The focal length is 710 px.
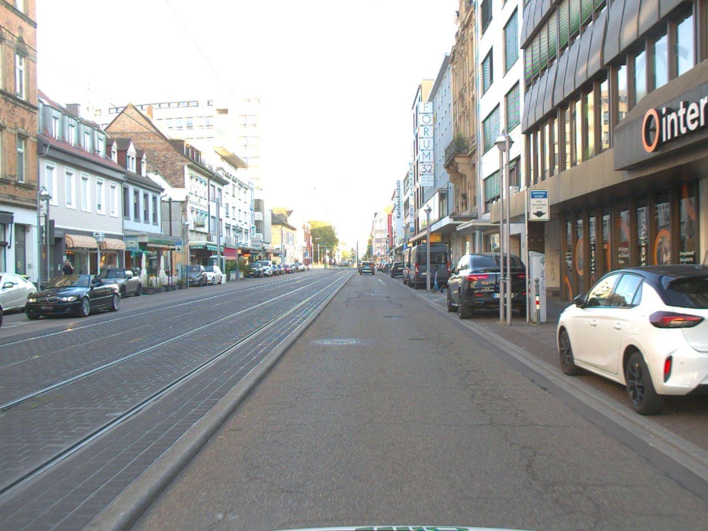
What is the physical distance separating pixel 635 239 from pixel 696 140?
25.2 feet

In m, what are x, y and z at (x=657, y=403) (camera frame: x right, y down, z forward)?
(2.99, 1.30, 6.97)

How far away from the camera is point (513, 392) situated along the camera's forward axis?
28.2ft

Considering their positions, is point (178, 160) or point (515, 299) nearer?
point (515, 299)

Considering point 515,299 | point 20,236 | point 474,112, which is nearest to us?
point 515,299

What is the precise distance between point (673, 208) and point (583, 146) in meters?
6.82

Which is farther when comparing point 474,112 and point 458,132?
point 458,132

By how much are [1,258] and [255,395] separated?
94.6 ft

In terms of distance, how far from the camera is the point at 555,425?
22.6ft

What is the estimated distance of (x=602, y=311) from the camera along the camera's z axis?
27.6ft

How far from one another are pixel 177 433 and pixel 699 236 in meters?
12.1

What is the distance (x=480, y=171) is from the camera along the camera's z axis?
41.3 meters

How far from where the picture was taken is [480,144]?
41084mm

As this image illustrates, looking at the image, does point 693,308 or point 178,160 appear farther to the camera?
point 178,160

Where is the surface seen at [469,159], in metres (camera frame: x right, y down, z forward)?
(7.31, -6.37, 45.12)

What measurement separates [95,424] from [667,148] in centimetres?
992

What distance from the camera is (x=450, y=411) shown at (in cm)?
738

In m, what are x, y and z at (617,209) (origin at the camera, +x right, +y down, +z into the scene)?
(7.28, -1.48, 19.52)

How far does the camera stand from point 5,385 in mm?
8984

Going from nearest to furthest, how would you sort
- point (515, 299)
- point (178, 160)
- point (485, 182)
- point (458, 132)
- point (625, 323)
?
point (625, 323) < point (515, 299) < point (485, 182) < point (458, 132) < point (178, 160)

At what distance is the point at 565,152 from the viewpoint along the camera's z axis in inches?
974

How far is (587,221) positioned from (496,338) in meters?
9.23

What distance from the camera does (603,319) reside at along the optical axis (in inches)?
329
